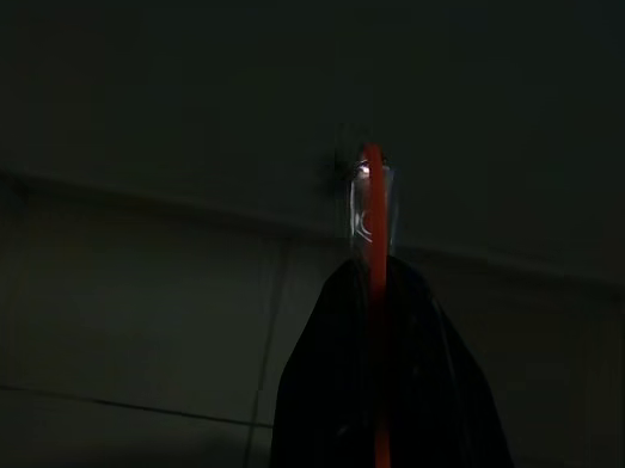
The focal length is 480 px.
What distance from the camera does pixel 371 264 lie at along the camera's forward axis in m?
0.098

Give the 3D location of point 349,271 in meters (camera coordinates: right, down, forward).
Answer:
(0.008, 0.008, 0.096)

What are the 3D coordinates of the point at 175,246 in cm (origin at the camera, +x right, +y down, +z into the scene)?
(-24.8, 2.3, 88.3)

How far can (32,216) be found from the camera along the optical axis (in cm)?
88.6

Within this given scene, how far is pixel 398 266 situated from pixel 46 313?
0.933 meters

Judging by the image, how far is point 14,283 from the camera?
877 millimetres

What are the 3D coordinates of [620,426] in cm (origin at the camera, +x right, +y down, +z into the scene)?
(59.1, 37.0, 89.0)

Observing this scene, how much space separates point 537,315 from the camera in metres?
0.877

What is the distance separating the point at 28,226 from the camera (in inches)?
34.83

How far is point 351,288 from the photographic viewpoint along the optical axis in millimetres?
91

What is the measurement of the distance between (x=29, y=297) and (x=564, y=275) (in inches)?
38.61

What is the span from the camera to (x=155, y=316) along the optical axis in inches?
34.36

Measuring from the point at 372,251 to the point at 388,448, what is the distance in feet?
0.127

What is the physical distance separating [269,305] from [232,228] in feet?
0.505

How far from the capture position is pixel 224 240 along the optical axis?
88.4 cm

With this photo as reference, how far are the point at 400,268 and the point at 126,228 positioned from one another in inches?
34.20

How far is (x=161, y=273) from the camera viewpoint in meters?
0.879
